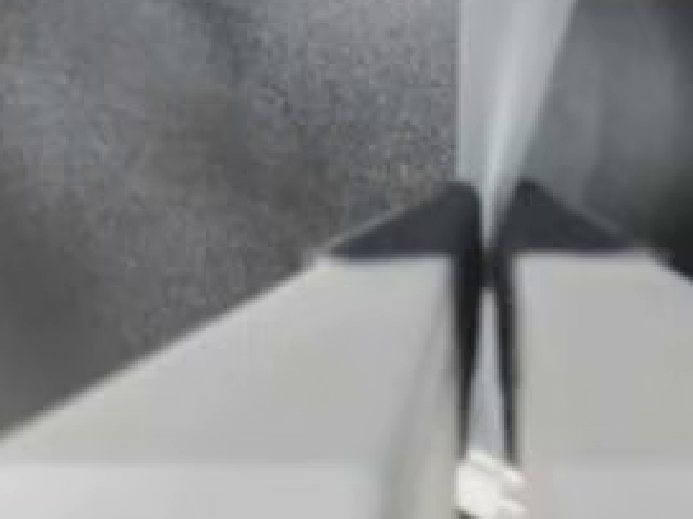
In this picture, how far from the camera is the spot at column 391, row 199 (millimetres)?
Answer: 268 mm or so.
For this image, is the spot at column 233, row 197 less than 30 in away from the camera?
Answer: yes
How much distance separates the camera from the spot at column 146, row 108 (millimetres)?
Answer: About 316 mm from the camera.
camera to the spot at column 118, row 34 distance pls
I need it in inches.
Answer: It's roughly 12.3 in from the lens.
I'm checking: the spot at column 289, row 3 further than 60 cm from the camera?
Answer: no
